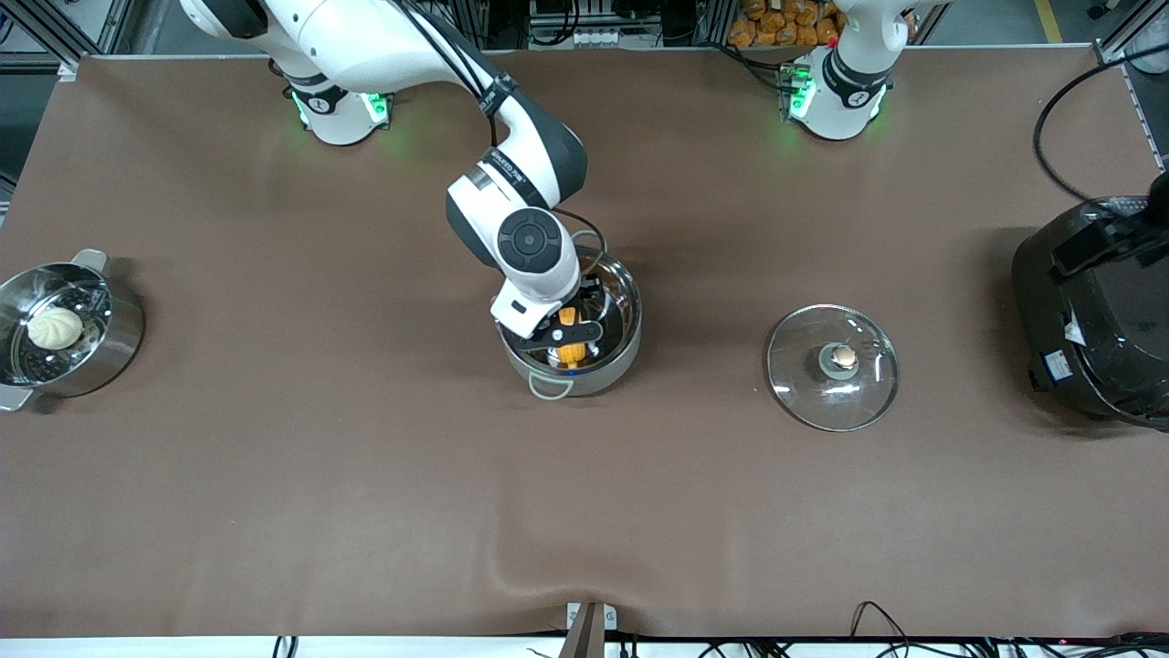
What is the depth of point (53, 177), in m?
1.265
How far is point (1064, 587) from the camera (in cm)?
95.6
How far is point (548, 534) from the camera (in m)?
1.006
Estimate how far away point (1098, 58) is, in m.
1.342
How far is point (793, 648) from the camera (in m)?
0.944
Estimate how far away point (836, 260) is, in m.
1.165
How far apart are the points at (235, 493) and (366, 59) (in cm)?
79.3
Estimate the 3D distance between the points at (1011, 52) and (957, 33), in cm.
126.1
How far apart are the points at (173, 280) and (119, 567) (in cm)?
52.5
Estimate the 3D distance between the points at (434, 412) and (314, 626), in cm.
38.1
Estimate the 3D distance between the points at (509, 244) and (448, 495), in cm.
57.5
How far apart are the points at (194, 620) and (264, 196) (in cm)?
78.9
